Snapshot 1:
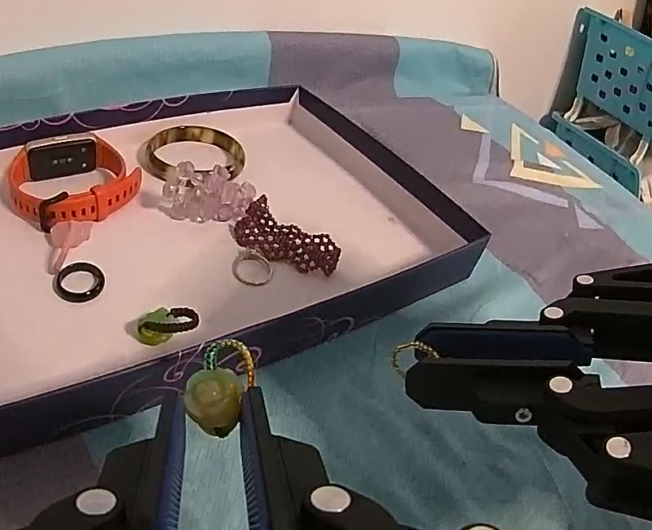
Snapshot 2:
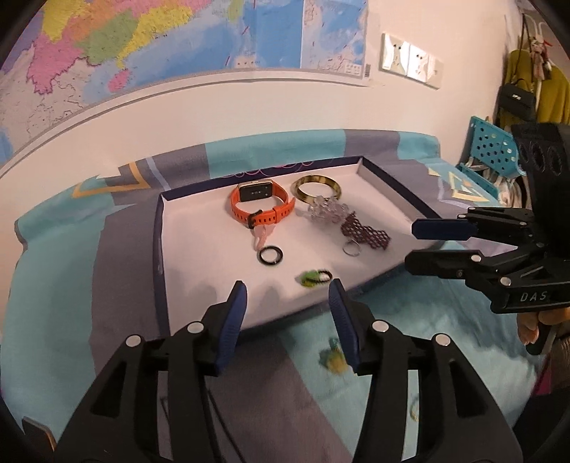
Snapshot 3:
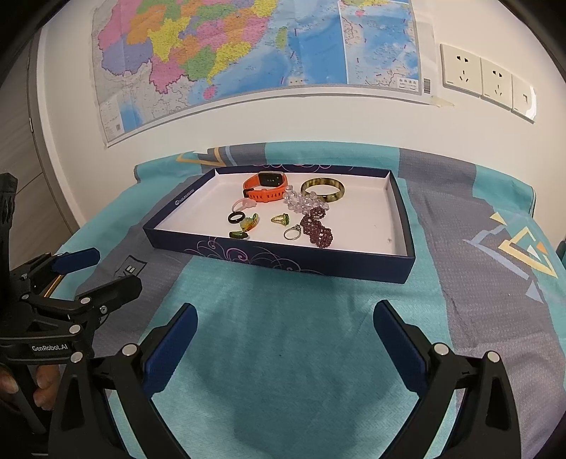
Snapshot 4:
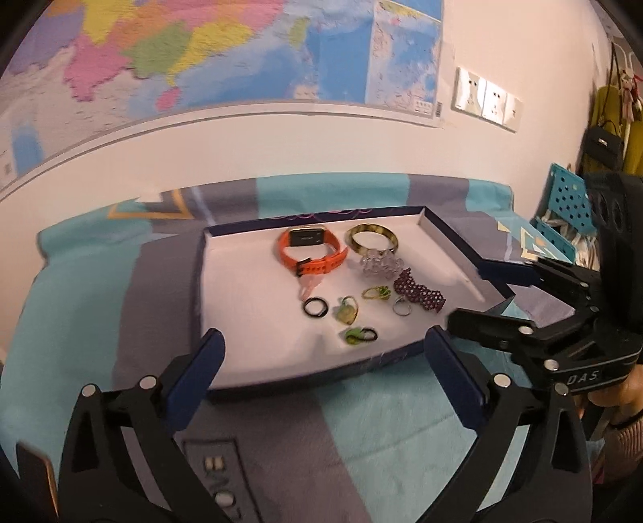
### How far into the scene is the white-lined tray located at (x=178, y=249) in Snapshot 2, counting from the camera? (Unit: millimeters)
Approximately 204 millimeters.

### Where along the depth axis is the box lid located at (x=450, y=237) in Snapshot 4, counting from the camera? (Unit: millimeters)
I'd estimate 295 millimeters.

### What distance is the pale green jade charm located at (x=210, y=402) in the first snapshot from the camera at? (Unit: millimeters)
Depth: 122 millimeters.

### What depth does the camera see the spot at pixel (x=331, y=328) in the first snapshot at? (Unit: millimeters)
Roughly 214 millimeters.

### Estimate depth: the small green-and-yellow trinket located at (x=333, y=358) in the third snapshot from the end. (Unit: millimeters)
The camera is 134 millimeters from the small green-and-yellow trinket located at (x=333, y=358) in the third snapshot from the end.

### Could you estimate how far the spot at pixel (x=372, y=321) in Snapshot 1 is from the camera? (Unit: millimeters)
The spot at pixel (x=372, y=321) in Snapshot 1 sits about 238 millimeters away.

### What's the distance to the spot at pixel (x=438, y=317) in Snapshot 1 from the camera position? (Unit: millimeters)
Looks like 253 millimeters.

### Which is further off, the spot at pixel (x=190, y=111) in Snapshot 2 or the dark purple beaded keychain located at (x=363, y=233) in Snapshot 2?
My answer is the spot at pixel (x=190, y=111) in Snapshot 2.

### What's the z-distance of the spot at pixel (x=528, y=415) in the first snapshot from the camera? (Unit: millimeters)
Approximately 134 millimeters.

